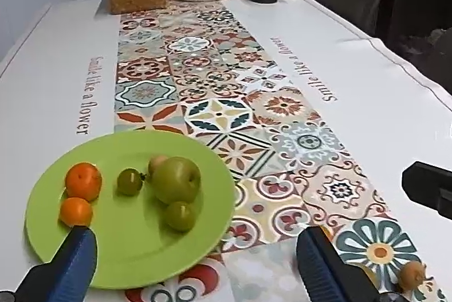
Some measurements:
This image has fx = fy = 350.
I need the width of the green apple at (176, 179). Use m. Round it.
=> Something like 0.05 m.
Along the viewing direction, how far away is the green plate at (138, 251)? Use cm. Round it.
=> Somewhere near 31 cm.
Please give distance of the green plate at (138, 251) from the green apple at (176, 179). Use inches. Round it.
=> Around 3 in.
